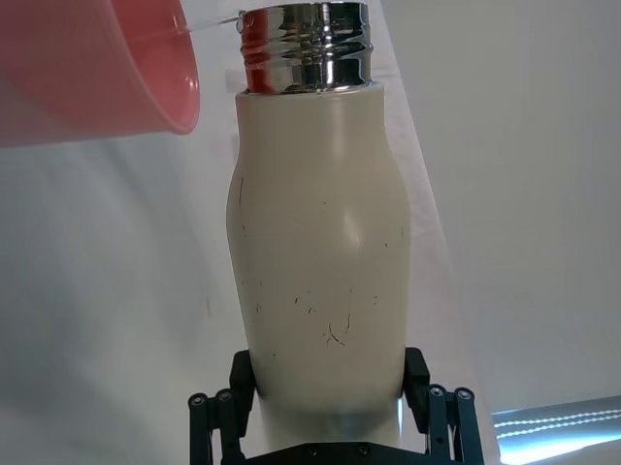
Checking: how far is the cup lid seen at (98,68) from my camera right now (inches)?
Answer:
3.6 inches
What's the distance to the thermos seen at (320,263) from the camera position (inches)?
Answer:
4.6 inches
Compare point (150,254) with point (211,182): which one is closer to the camera?
Answer:
Point (150,254)
Which has the lower depth value, point (556,338) or point (297,265)?
Answer:
Point (297,265)
How far apart are the thermos seen at (320,263) and point (556,338) in real space, point to point (inches)?
Answer:
30.6 inches
Compute the depth of point (429,118) in camera coordinates. Measure in inches.
Answer:
28.3 inches
How far away from the viewer does point (463,120) sit (inches)?
Answer:
28.1 inches
